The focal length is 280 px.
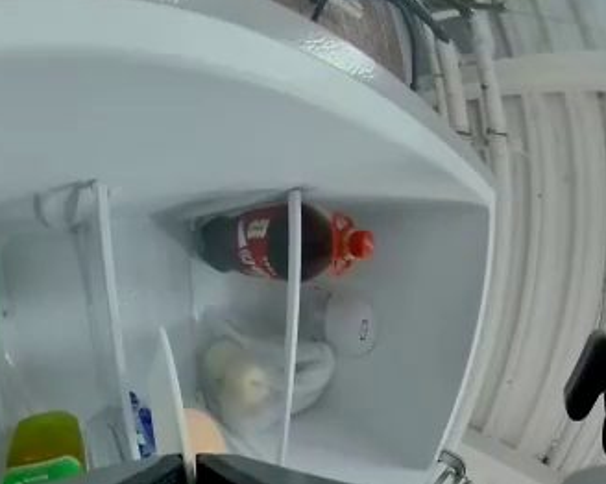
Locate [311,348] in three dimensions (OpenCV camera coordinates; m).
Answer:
(0.023, 0.189, 0.497)

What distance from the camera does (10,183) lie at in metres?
0.132

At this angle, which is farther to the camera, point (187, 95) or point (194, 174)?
point (194, 174)

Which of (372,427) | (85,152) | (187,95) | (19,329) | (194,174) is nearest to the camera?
(187,95)

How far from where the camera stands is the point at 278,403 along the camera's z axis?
43.4 centimetres

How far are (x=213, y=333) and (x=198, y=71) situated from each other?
0.494 m

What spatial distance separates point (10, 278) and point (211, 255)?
34.0 centimetres

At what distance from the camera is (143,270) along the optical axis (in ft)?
1.420

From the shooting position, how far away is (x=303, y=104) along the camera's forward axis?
127 mm

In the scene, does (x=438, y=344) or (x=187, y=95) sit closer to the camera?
(x=187, y=95)

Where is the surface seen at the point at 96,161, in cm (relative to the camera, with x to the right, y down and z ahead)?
(-12.5, -6.0, 14.9)

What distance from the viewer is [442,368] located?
394mm

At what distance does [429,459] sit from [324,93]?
0.507 m

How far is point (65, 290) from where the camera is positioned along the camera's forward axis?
0.330m

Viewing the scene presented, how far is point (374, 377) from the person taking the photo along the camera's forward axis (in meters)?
0.458

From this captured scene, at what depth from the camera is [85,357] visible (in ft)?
1.125

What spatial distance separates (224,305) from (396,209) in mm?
358

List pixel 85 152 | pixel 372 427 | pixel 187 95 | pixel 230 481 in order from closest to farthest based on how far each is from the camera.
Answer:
pixel 230 481, pixel 187 95, pixel 85 152, pixel 372 427

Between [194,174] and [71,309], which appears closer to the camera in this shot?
[194,174]

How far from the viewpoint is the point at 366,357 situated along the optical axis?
47.1 centimetres

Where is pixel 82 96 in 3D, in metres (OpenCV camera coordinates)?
(-0.076, -0.062, 0.082)

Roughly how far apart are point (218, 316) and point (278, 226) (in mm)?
290

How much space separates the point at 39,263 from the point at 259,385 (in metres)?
0.416
